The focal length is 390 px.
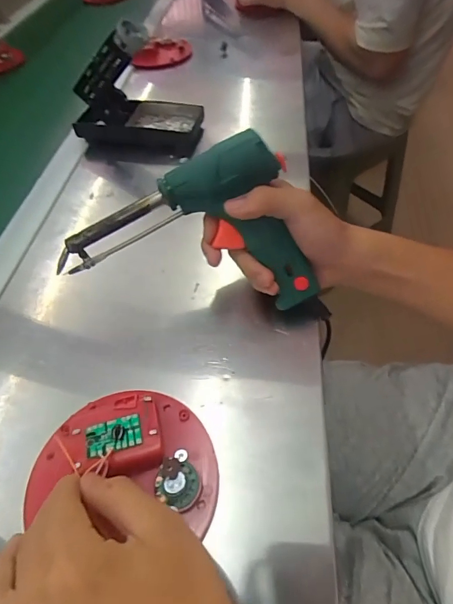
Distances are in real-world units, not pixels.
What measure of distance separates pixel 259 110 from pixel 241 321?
105.4cm

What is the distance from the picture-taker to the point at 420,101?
82.2cm

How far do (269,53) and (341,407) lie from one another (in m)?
0.922

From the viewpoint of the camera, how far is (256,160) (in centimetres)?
29.7

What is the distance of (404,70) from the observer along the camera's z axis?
75.0cm

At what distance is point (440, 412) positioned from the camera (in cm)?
39.4

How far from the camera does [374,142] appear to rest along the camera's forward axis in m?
0.913

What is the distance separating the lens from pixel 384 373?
43.7 cm

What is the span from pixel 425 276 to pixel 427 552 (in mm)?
226

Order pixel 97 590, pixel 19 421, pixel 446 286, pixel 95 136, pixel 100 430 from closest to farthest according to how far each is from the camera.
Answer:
pixel 97 590 < pixel 100 430 < pixel 19 421 < pixel 446 286 < pixel 95 136

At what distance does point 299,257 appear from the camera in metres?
0.322

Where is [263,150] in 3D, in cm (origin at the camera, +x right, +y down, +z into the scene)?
(2.8, -11.5, 29.5)

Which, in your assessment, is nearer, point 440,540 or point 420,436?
point 440,540

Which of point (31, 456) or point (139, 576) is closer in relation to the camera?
point (139, 576)

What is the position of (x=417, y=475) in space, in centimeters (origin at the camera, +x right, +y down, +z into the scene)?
(18.2, 16.5, 38.1)

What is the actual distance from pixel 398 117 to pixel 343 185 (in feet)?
0.705

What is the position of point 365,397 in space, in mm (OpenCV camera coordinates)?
(146, 99, 415)

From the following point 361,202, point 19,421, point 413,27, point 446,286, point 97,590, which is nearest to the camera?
point 97,590

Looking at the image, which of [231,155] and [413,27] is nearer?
[231,155]

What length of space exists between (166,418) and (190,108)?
0.428 metres

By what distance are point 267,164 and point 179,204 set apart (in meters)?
0.075

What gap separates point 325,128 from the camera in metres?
0.869

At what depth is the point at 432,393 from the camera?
1.343 ft
